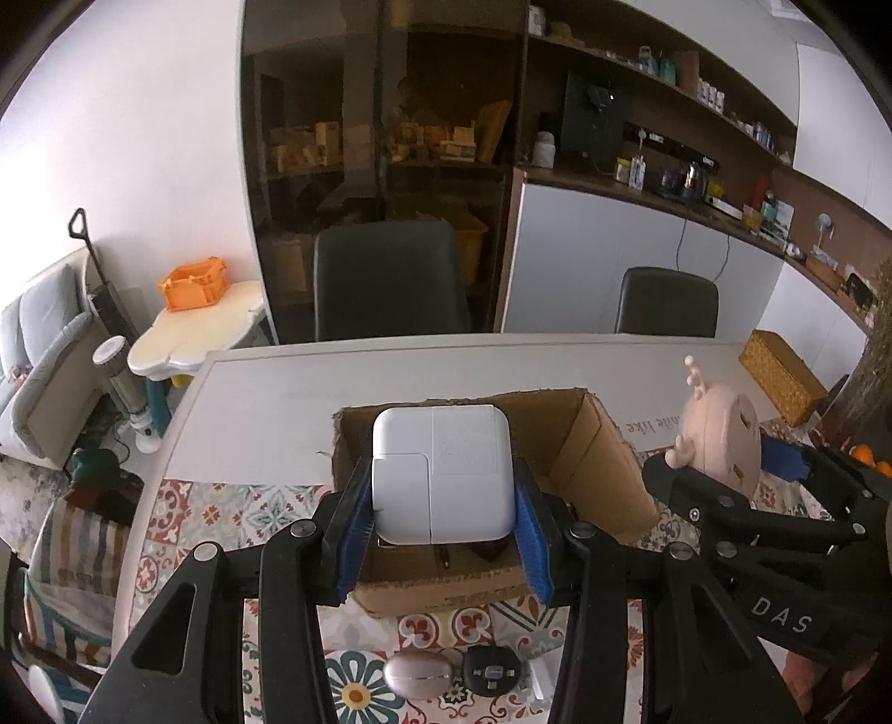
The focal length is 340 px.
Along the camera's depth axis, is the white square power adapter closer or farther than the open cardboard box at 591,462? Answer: Closer
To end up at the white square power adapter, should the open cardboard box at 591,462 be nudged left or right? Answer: Left
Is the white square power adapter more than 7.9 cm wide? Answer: Nope
